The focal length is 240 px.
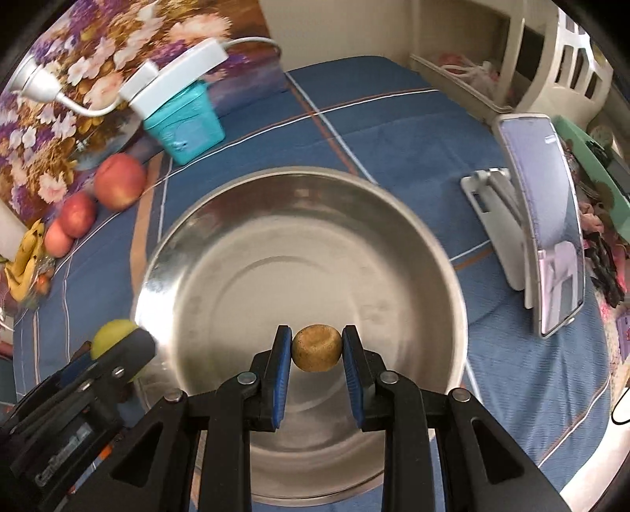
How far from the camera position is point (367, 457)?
0.348 ft

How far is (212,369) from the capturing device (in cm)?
15.6

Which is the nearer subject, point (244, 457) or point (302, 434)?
point (244, 457)

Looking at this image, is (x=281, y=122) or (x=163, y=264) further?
(x=281, y=122)

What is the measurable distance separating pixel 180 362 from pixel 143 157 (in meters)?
0.305

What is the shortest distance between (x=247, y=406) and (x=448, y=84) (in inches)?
17.79

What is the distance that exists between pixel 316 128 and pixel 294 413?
258mm

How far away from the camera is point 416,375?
0.125m

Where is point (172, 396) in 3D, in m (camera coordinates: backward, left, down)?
(-0.062, 0.046, 0.041)

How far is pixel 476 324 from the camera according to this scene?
0.136 m

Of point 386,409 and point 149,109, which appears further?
point 149,109

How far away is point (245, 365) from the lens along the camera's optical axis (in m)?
0.154

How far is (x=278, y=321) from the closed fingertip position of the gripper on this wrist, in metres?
0.041

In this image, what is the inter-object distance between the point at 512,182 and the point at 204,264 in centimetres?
23.2

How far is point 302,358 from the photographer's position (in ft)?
0.334

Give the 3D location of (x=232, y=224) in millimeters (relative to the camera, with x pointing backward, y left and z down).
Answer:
(-183, 65, -37)

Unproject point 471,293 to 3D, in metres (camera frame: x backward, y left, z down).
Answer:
(-0.144, -0.111, 0.016)

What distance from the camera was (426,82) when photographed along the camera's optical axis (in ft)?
0.794

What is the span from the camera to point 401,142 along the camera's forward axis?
20.0cm

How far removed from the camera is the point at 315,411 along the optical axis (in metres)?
0.136

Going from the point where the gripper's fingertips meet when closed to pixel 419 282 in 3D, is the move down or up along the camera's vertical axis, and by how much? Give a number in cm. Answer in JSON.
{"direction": "up", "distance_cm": 2.9}

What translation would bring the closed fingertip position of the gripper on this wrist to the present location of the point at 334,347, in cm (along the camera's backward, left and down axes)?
(2.6, -0.8, -0.3)

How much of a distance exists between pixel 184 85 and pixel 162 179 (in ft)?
0.393

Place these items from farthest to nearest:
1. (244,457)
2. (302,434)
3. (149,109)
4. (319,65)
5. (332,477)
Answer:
1. (319,65)
2. (149,109)
3. (302,434)
4. (332,477)
5. (244,457)

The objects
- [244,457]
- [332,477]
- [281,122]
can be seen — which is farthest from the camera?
[281,122]

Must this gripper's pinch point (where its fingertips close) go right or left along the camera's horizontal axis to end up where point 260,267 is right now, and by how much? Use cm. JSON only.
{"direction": "left", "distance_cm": 4.1}

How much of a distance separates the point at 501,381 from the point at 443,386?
0.217 feet
